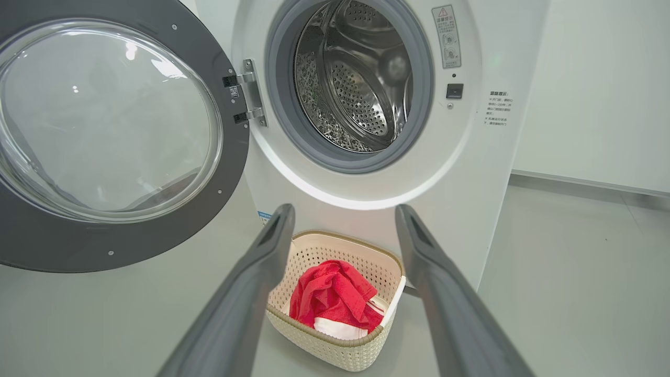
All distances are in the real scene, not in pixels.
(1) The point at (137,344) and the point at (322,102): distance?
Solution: 0.732m
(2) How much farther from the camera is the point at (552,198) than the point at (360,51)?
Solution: 0.115m
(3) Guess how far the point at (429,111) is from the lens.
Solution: 0.374m
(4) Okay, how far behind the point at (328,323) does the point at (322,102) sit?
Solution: 0.342m
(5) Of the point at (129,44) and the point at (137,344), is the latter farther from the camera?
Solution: Yes
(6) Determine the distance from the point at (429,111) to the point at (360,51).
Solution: 0.427m
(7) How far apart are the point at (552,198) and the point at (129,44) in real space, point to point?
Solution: 1.116m
